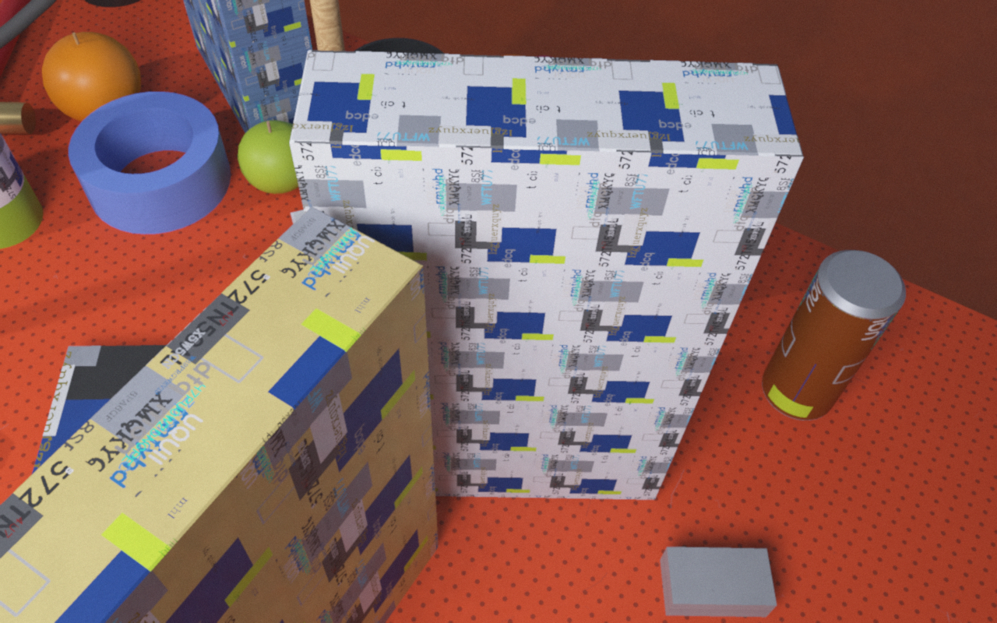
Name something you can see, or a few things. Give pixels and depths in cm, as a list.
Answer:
- box [555,243]: 37.8 cm

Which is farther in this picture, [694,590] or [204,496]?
[694,590]

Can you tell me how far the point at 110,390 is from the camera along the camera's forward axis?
60.9 centimetres

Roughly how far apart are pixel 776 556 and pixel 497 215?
341 millimetres

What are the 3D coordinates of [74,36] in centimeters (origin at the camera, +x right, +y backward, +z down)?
(-35.0, -73.1, -22.6)

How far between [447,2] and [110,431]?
2192 millimetres

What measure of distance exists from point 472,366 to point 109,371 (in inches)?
11.93

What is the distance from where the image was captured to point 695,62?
14.41 inches

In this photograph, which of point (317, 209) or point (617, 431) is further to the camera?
point (617, 431)

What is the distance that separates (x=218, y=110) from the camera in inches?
31.53

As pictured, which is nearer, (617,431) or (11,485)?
(617,431)

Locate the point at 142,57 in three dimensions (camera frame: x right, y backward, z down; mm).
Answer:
(-337, -840, -241)

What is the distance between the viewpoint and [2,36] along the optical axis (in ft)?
1.572

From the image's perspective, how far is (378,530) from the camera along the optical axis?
0.442 meters

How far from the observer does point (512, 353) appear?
44.9cm

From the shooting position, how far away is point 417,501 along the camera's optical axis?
1.571ft

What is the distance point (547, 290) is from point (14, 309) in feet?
1.529

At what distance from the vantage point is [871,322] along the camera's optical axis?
1.744ft
